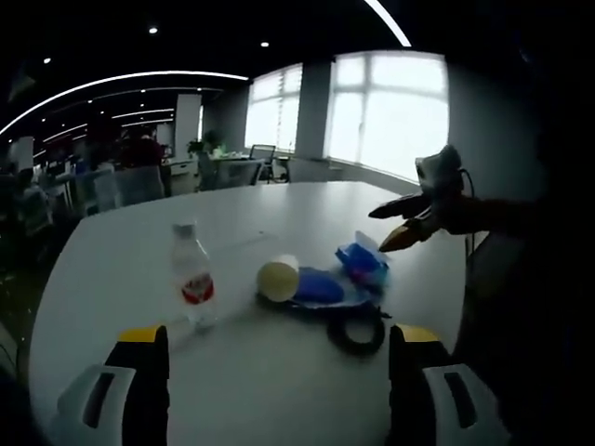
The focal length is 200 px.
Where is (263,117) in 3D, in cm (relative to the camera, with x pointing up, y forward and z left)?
(244.9, 355.8, 53.3)

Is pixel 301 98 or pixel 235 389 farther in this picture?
pixel 301 98

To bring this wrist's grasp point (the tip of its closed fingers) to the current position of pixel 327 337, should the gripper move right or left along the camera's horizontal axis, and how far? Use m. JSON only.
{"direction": "right", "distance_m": 0.064}

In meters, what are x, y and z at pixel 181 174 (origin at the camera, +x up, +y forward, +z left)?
(0.965, 2.687, 1.703)

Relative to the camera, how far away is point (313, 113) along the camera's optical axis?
254.3 centimetres

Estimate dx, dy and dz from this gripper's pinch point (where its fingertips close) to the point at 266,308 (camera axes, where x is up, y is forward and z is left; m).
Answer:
(-0.079, 0.208, 0.038)

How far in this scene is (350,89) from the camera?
6.613 feet

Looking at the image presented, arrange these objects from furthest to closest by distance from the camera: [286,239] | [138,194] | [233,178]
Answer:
1. [233,178]
2. [138,194]
3. [286,239]

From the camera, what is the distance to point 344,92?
6.921ft

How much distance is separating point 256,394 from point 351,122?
9.095 ft

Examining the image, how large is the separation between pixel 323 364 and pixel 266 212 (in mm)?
573

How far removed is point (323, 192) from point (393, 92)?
1.843 meters

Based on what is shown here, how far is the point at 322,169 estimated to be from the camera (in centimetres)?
185.6

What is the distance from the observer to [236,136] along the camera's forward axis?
4.364 meters

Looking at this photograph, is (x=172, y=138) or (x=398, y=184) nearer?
(x=398, y=184)

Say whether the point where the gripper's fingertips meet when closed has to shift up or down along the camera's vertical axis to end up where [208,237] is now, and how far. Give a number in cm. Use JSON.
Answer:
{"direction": "up", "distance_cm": 4.4}

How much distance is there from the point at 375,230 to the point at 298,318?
459mm

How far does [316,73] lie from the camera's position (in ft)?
7.347

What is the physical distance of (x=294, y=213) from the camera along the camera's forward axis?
732mm

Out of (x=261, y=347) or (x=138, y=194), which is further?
(x=138, y=194)

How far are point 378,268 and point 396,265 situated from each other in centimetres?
13.0

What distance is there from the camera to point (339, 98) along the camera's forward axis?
2.205 metres

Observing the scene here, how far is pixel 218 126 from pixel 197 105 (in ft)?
3.180

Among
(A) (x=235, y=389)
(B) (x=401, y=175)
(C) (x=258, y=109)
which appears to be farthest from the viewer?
(C) (x=258, y=109)

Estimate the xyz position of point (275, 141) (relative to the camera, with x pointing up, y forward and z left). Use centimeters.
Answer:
(177.7, 345.0, 25.7)

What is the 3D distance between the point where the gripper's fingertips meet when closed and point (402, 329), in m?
0.075

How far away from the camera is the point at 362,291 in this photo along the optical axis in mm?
371
